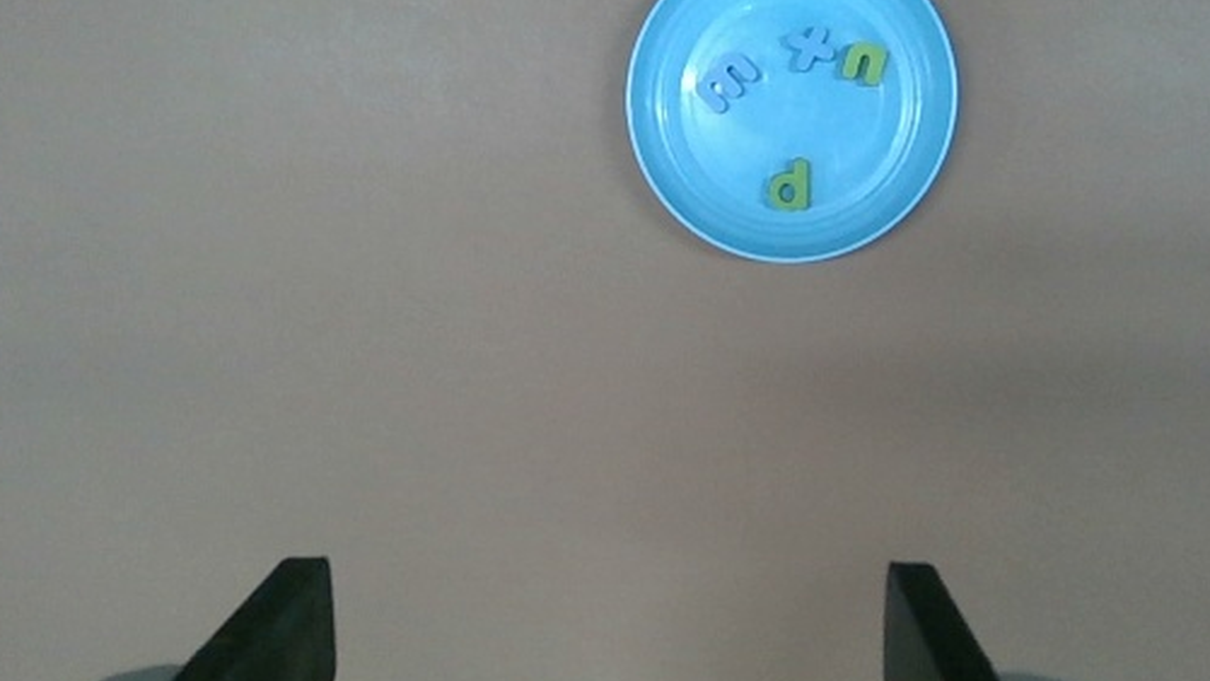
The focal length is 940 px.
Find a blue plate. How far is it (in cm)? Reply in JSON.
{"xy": [790, 80], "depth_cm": 58.2}
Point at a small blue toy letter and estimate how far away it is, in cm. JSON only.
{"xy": [720, 83], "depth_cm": 58.2}
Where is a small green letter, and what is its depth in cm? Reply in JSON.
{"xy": [786, 189], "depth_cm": 58.9}
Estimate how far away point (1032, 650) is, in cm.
62.9
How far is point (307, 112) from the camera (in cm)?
60.7
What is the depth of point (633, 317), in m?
0.614
